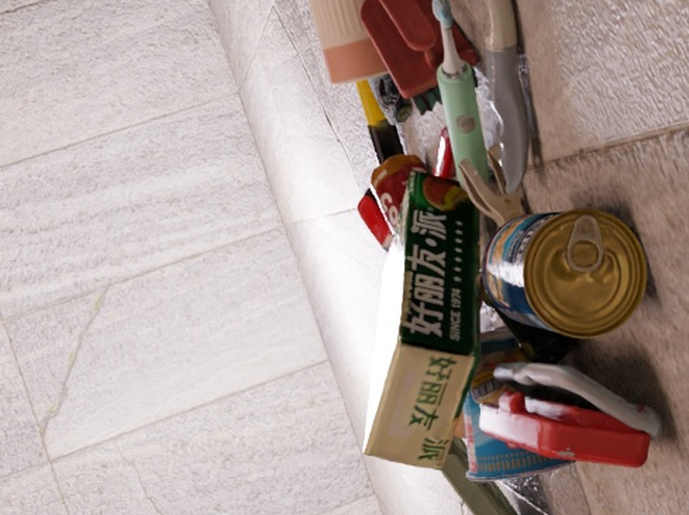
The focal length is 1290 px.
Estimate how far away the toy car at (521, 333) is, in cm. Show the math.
Edge pixels: (481, 286), (576, 349)
Actual size ≈ 8.4 cm
Apparent size = √((576 - 481)² + (349 - 286)²) = 114 px
Depth = focal length × actual size / apparent size = 1290 × 8.4 / 114 = 95.1 cm
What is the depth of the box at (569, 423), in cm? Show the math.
Edge pixels: (478, 402), (648, 455)
Actual size ≈ 12.2 cm
Apparent size = √((648 - 478)² + (455 - 402)²) = 178 px
Depth = focal length × actual size / apparent size = 1290 × 12.2 / 178 = 88.4 cm
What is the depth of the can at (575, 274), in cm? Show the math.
Edge pixels: (482, 273), (648, 273)
Actual size ≈ 10.3 cm
Apparent size = 648 - 482 = 166 px
Depth = focal length × actual size / apparent size = 1290 × 10.3 / 166 = 80.0 cm
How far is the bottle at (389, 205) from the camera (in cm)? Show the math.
Edge pixels: (358, 212), (452, 165)
Actual size ≈ 10.0 cm
Apparent size = √((452 - 358)² + (212 - 165)²) = 105 px
Depth = focal length × actual size / apparent size = 1290 × 10.0 / 105 = 122.9 cm
